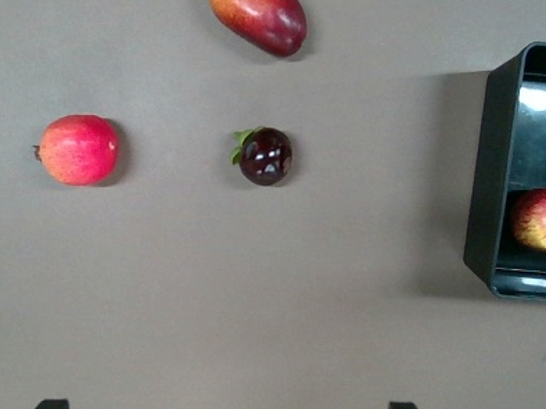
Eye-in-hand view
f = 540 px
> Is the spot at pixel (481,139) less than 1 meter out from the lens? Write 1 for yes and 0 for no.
1
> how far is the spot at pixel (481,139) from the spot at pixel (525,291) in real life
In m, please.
Estimated: 0.182 meters.
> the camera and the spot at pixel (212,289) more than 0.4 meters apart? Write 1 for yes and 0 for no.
1
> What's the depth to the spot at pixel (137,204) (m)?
Depth: 0.615 meters.
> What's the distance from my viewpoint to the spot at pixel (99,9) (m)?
It's about 0.592 meters away.
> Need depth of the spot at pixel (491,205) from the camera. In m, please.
Approximately 0.545 meters.
